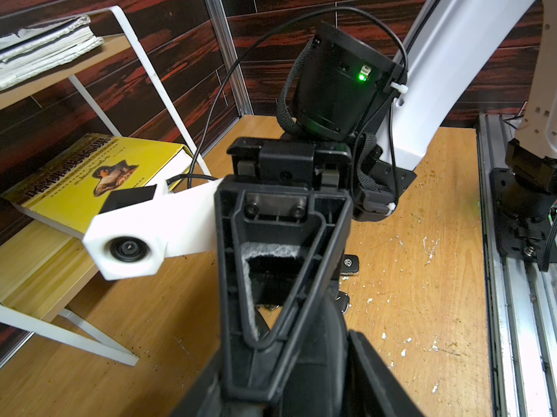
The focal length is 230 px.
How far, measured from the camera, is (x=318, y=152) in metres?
0.12

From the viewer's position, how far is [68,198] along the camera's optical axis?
0.34 metres

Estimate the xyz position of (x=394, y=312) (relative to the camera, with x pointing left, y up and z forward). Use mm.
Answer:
(-173, -145, 338)

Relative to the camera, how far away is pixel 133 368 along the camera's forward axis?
372mm

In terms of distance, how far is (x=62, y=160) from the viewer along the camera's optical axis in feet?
1.41

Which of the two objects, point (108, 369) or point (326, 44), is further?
point (108, 369)

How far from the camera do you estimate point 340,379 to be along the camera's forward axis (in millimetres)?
68

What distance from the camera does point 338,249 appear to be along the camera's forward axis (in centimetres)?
10.1

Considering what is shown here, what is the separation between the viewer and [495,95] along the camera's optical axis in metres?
0.53

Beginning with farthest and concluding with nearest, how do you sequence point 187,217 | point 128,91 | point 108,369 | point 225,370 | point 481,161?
point 128,91 → point 481,161 → point 108,369 → point 187,217 → point 225,370

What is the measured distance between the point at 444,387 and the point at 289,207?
33.1cm

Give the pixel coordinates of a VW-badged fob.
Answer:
(350,264)

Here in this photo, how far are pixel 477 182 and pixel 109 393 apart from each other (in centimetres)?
72.6

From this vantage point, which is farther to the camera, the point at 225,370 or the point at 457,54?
the point at 457,54

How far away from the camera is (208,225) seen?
0.14 metres

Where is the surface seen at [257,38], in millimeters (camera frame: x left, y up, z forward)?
(59, 460, 684)

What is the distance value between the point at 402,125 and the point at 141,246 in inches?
7.70

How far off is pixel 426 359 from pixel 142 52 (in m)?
0.52
